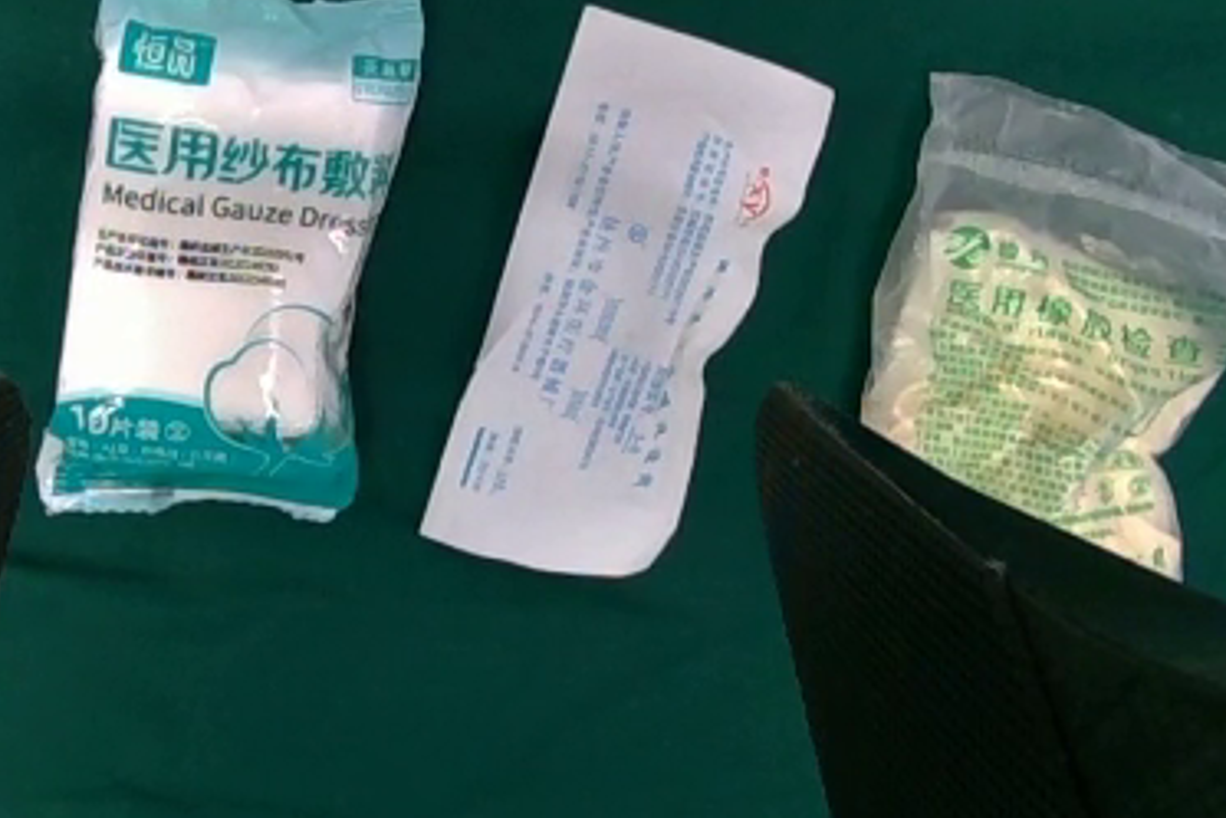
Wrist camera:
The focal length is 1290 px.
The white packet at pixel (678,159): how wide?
roughly 2 inches
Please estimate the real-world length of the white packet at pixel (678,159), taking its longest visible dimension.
roughly 4 inches
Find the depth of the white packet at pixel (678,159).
roughly 10 inches
